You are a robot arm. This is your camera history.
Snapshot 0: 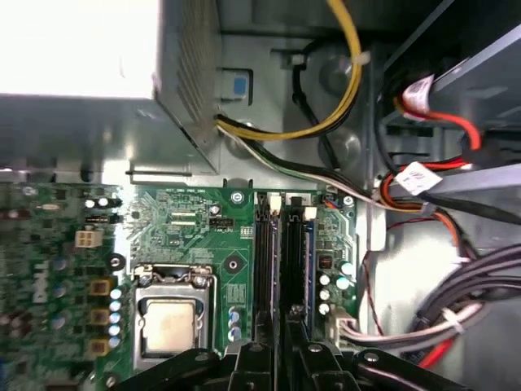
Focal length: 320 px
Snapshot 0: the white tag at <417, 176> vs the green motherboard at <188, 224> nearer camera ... The white tag
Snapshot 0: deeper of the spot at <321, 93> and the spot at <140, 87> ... The spot at <321, 93>
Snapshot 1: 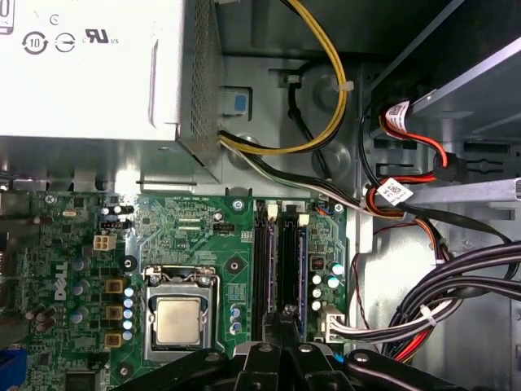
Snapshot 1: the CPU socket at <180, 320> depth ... 22.1 cm
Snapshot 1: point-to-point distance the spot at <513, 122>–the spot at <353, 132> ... 9.9 cm
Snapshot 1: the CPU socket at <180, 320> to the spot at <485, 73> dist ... 21.8 cm
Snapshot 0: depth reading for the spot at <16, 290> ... 20.2 cm
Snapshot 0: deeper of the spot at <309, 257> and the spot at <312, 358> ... The spot at <309, 257>
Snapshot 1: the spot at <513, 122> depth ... 19.2 cm
